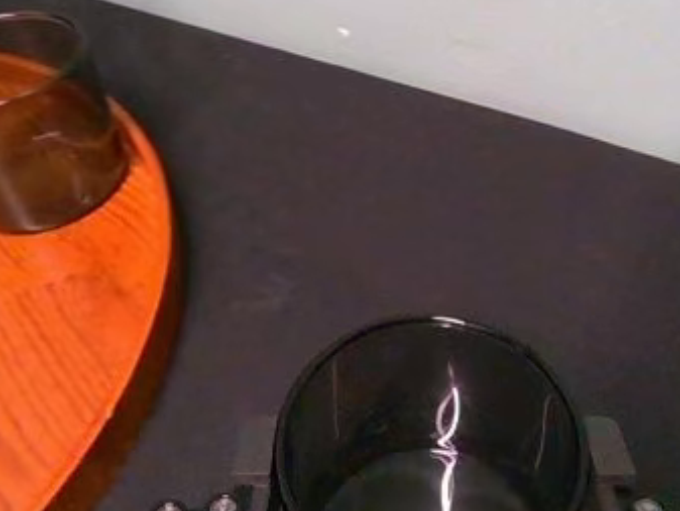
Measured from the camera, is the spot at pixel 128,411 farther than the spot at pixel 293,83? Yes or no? No.
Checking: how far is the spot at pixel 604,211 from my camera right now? I'd say 29.9 cm.
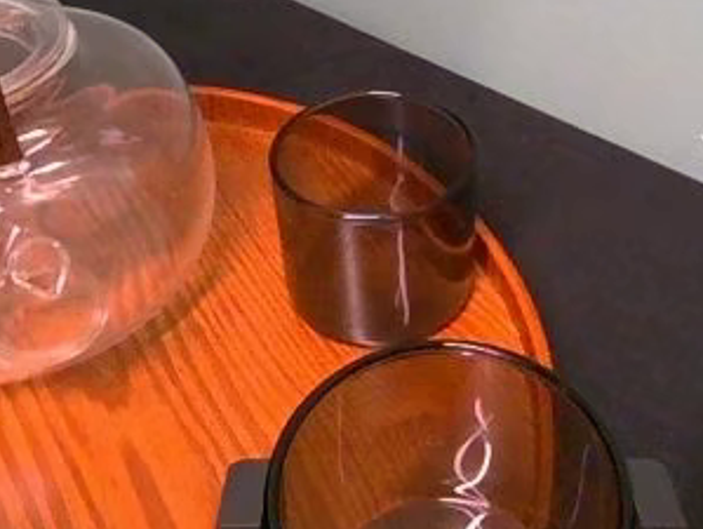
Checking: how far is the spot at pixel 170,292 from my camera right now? I'd say 31.4 cm.
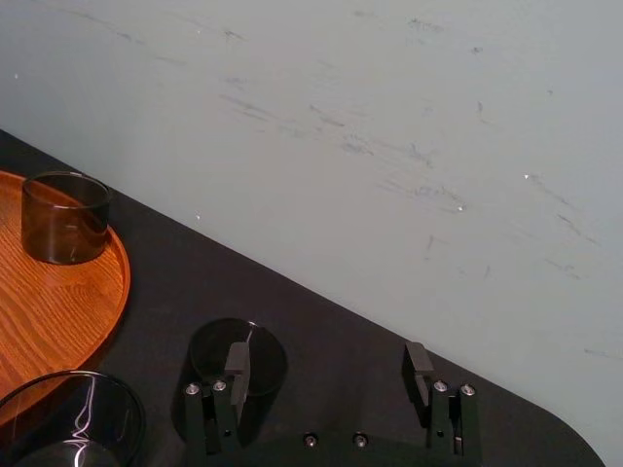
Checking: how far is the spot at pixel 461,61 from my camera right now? I'd say 33.4 cm.
